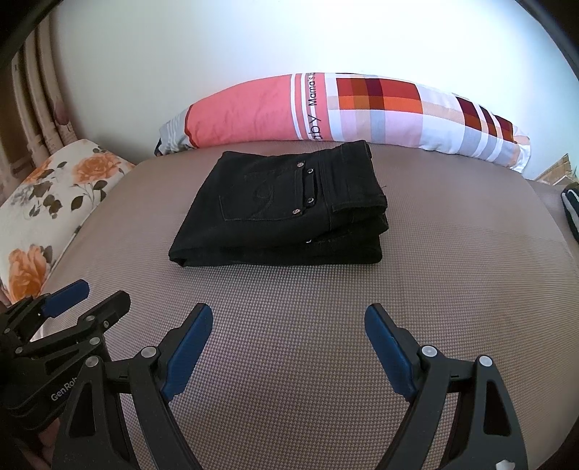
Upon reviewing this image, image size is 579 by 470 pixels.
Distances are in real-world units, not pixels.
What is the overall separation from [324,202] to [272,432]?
0.770 ft

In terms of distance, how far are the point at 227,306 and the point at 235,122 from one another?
0.42m

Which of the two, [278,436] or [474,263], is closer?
[278,436]

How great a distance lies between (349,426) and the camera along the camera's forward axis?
13.1 centimetres

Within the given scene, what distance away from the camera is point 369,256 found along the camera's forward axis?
22.4 cm

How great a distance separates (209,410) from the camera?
0.15 meters

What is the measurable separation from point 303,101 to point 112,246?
458mm

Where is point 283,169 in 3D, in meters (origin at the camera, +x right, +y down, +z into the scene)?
(-0.007, -0.114, 0.318)

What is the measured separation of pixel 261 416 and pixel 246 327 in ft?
0.29

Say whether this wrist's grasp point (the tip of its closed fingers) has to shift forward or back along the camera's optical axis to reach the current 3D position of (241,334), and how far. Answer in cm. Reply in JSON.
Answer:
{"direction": "forward", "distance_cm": 6.9}

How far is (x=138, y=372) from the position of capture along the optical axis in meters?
0.06

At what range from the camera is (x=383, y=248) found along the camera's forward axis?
242 millimetres

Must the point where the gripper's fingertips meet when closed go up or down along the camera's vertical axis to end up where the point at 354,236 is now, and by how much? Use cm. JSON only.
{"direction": "up", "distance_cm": 4.7}

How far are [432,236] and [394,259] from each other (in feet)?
0.23

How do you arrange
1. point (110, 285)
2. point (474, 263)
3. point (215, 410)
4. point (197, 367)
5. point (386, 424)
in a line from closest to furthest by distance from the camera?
1. point (386, 424)
2. point (215, 410)
3. point (197, 367)
4. point (474, 263)
5. point (110, 285)

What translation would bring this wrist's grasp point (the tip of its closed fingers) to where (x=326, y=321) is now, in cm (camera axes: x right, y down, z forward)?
(3.4, 3.3, 6.8)

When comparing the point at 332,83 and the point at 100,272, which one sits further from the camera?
the point at 332,83

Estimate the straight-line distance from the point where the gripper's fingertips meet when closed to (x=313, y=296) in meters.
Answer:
0.09

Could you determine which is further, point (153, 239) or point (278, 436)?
point (153, 239)

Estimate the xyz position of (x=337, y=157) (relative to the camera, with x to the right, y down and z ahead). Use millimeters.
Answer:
(67, -122, 284)

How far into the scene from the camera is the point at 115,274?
27.1 cm

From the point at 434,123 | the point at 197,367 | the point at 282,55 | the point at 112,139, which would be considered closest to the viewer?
the point at 197,367

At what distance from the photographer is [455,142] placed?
0.33m

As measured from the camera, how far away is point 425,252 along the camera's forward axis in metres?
0.23

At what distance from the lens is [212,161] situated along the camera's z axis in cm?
45.1

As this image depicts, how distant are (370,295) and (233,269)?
0.15 meters

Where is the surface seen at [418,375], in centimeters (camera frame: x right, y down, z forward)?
(4.6, 4.6, 6.0)
